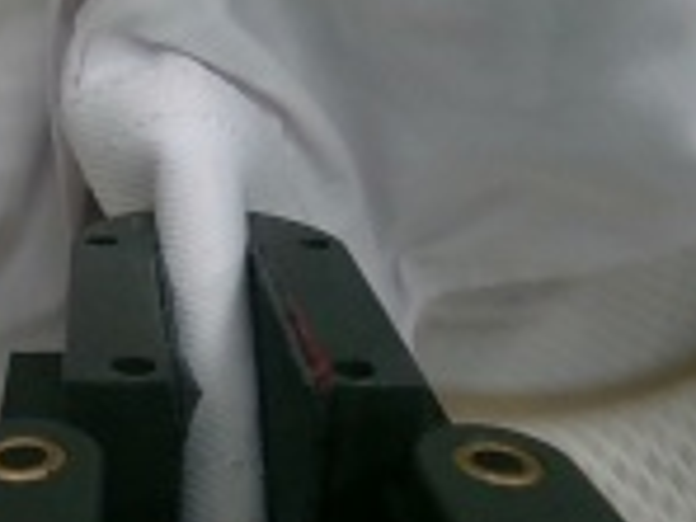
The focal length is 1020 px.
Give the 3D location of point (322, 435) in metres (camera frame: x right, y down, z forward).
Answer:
(-0.002, 0.013, 0.076)

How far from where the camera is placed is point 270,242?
3.86 inches

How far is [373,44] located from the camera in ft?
0.39

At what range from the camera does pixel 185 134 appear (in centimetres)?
10.0

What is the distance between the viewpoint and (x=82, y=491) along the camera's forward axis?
63mm

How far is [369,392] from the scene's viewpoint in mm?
76

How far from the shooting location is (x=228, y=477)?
3.29 inches

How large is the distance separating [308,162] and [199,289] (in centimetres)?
3.0

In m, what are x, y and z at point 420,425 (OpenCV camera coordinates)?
(0.005, 0.012, 0.078)

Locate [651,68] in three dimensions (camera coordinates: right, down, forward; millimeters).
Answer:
(31, -21, 120)

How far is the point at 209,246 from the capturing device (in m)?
0.10

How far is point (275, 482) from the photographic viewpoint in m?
0.08

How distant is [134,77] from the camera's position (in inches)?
4.05

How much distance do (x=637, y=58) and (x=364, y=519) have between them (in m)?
0.07
